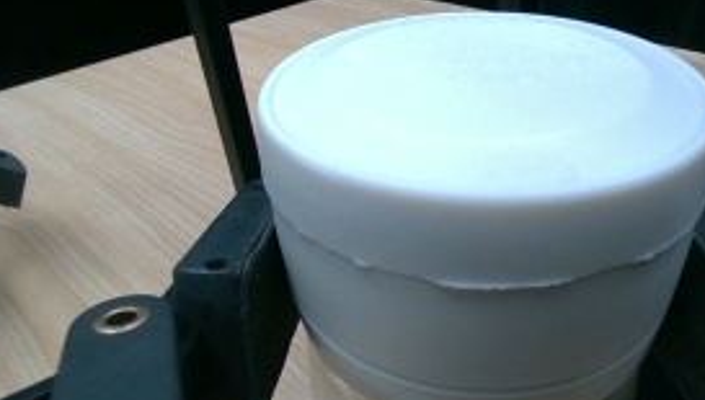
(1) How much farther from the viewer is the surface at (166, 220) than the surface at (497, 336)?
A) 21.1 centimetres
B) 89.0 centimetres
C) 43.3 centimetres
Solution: A) 21.1 centimetres
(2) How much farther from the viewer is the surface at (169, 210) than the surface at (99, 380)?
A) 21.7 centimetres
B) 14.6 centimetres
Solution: A) 21.7 centimetres
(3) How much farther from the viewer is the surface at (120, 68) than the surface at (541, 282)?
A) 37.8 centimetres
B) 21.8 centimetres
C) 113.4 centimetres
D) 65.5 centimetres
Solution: A) 37.8 centimetres
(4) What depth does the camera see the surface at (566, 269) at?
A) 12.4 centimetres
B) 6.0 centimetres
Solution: B) 6.0 centimetres
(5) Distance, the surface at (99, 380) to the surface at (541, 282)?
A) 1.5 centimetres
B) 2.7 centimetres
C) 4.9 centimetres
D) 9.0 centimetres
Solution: C) 4.9 centimetres
